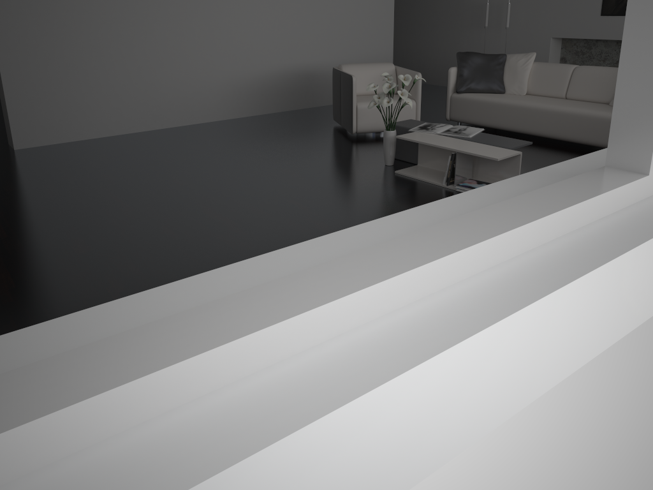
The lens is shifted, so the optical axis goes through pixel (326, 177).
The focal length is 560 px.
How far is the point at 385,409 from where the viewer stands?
1465 millimetres

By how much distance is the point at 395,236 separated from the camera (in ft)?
3.89

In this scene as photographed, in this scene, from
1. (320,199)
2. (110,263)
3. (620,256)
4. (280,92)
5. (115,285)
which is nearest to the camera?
(620,256)

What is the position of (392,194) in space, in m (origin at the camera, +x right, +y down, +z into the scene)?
(0.49, 0.13, 4.14)

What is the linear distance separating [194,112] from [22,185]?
253 centimetres

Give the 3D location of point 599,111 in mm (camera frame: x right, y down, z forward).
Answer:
(2500, -606, 5138)

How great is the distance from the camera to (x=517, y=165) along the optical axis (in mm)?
4085

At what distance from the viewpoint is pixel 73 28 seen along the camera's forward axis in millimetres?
5706

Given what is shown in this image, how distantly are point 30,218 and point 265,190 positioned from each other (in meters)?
1.61

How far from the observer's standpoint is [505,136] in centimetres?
592

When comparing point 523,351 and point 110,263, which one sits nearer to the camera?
point 523,351

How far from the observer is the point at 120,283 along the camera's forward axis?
286 centimetres

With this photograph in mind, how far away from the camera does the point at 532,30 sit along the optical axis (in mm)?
8092

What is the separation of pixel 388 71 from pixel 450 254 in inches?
221

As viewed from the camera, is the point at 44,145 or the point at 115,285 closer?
the point at 115,285

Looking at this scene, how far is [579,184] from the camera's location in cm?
131

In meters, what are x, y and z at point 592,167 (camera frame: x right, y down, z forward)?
(0.79, -0.03, 1.66)

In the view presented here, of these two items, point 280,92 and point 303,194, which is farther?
point 280,92

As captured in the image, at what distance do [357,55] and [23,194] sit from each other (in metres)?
5.02

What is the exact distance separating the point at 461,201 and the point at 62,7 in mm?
5445

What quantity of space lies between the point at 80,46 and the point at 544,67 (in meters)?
4.93

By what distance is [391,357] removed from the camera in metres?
0.78

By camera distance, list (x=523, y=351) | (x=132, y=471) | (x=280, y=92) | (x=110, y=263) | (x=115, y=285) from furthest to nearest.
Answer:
(x=280, y=92) > (x=110, y=263) > (x=115, y=285) > (x=523, y=351) > (x=132, y=471)
